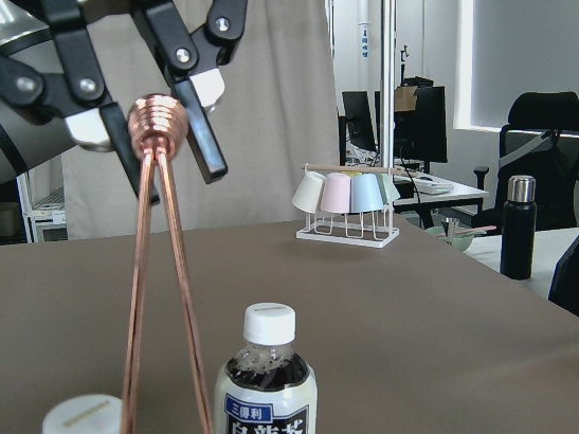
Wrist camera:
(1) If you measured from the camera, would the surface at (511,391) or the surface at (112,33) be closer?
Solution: The surface at (511,391).
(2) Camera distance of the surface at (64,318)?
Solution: 81 centimeters.
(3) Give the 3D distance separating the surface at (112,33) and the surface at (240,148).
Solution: 61 centimeters.
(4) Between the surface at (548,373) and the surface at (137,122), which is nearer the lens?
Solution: The surface at (137,122).
